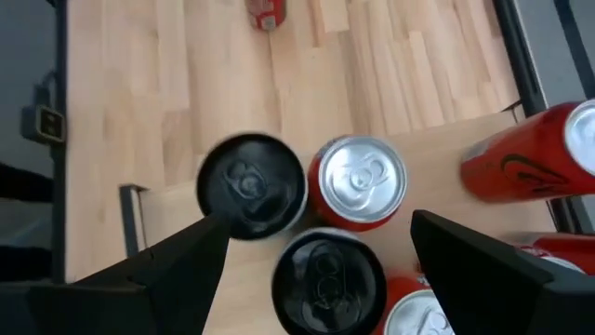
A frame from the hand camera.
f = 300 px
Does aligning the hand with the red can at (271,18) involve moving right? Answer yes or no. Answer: No.
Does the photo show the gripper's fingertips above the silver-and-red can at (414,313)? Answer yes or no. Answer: Yes.
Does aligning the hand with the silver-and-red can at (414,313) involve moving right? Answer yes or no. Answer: Yes.
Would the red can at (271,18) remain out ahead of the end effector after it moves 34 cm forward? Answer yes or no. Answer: Yes.
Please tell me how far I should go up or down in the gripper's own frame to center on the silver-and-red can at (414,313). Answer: Down 3.1 in.
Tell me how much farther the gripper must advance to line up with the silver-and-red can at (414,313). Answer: About 1.4 in.
